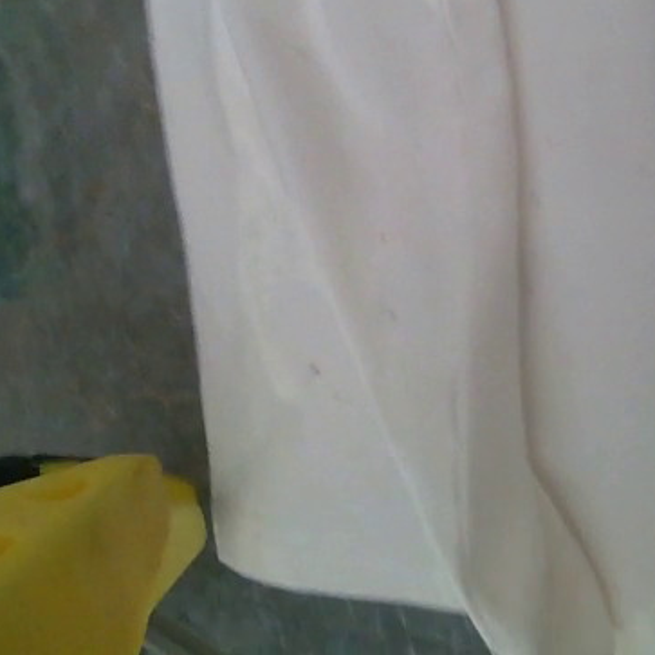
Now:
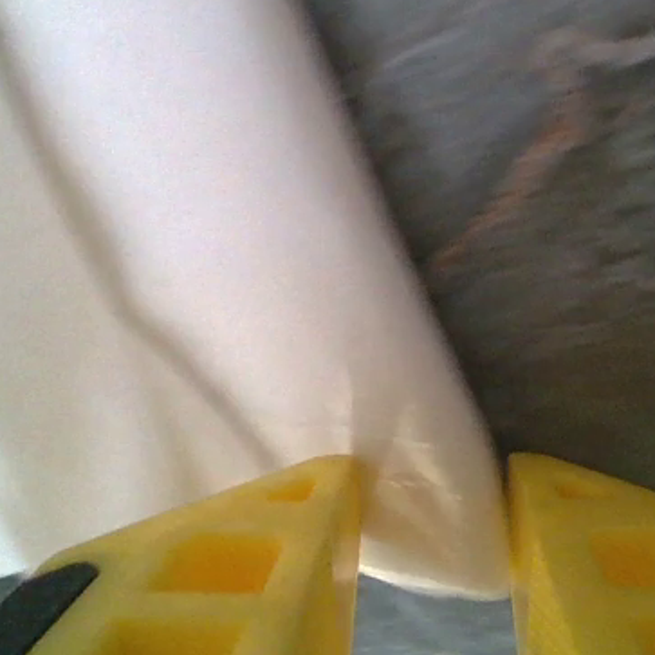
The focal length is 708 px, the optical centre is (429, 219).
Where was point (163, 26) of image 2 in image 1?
out of view
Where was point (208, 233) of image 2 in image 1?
[634, 444]
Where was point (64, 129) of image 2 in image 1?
[556, 356]
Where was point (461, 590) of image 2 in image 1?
out of view
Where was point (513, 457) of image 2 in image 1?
on the gripper
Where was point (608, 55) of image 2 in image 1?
out of view
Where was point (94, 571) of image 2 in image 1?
on the gripper
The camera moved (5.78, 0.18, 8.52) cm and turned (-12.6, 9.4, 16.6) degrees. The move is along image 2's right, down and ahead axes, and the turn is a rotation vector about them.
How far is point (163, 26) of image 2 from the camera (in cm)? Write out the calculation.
In image 1: out of view, so can't triangulate
Depth ≈ 8.5 cm
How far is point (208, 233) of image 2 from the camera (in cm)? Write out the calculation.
In image 1: (634, 444)
Lens distortion: small
Without the rotation = (634, 444) rotated by (12.6, -9.4, -16.6) degrees = (539, 232)
Disparity in x = 539 - 208 = 331 px
Pixels from centre = 539 - 429 = 110 px
Depth = (focal length · move right - pixels from centre · move ahead) / disparity = (708 · 5.78 - 110 · 8.52) / 331 = (4092.24 - 937.2) / 331 = 3155.04 / 331 = 9.5 cm
